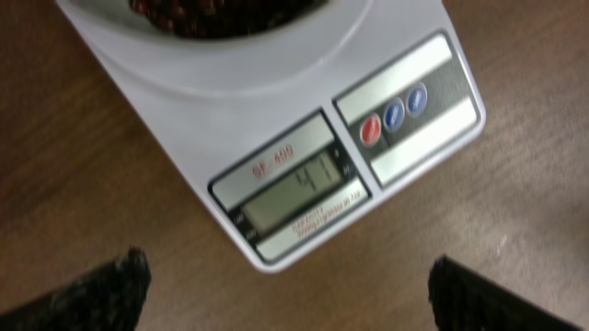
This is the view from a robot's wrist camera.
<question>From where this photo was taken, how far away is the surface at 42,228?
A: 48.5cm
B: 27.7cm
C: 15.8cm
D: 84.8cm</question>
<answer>C</answer>
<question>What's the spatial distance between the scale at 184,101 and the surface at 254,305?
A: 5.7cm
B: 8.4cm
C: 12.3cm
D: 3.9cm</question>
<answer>C</answer>
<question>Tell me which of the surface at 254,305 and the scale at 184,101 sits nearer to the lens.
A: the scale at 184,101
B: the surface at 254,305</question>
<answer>A</answer>
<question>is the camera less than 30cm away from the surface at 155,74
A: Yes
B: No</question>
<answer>A</answer>
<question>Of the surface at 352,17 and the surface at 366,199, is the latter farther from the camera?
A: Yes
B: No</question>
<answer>A</answer>
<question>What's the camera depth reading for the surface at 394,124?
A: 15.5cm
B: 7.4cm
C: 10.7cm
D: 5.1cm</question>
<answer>A</answer>
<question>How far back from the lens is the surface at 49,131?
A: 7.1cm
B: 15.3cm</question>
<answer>B</answer>
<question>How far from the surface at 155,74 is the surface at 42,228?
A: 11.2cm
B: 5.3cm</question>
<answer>A</answer>
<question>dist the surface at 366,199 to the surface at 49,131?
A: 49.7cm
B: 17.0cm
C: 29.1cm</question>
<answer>B</answer>
